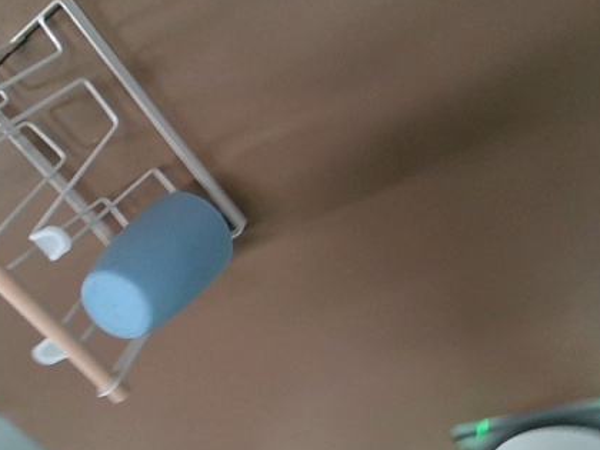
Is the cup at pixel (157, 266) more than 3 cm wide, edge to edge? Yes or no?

yes

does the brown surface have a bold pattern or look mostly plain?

it looks mostly plain, with just some soft shading across it.

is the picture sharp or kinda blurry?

it's kinda blurry, with soft edges all over.

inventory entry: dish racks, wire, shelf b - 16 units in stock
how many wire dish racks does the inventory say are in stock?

the inventory lists 16 units in stock.

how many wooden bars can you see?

there's one wooden bar in view.

